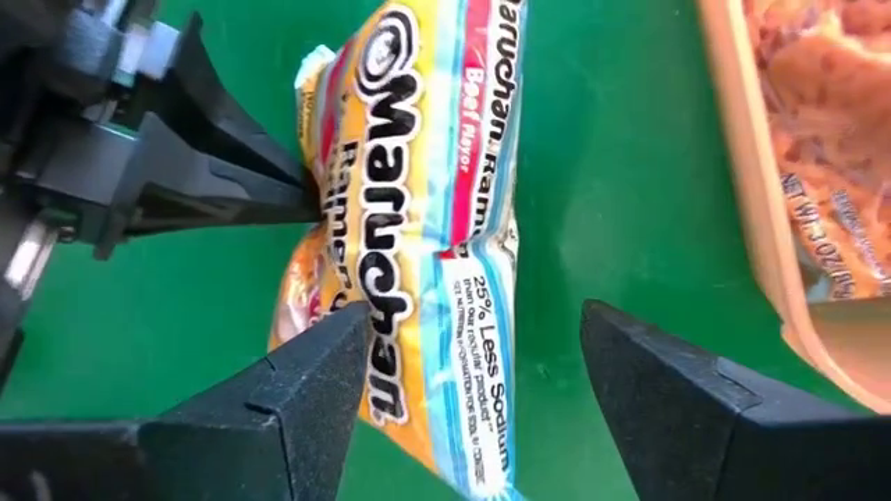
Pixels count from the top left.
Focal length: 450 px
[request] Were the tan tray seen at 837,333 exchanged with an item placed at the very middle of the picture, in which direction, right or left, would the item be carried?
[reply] Right.
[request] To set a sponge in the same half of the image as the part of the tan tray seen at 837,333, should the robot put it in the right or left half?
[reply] Right.
